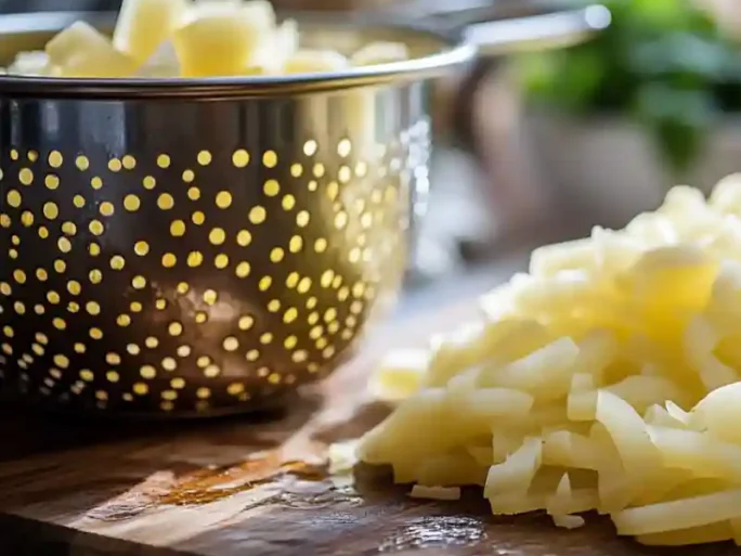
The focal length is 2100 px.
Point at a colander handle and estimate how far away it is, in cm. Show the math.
Location: (509, 17)
Edges: (394, 5), (607, 24)
Apparent span = √((607 − 394)² + (24 − 5)²) = 214 px
Actual span ≈ 8.8 cm
Distance = focal length × actual span / apparent span = 2100 × 8.8 / 214 = 86.4 cm
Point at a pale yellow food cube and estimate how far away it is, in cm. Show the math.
Location: (221, 43)
Edges: (178, 54), (271, 31)
Apparent span = √((271 − 178)² + (54 − 31)²) = 96 px
Actual span ≈ 3.1 cm
Distance = focal length × actual span / apparent span = 2100 × 3.1 / 96 = 67.8 cm
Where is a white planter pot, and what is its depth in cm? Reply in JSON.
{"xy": [736, 145], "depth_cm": 99.4}
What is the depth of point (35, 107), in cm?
66.1
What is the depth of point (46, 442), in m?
0.693
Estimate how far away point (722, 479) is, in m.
0.629
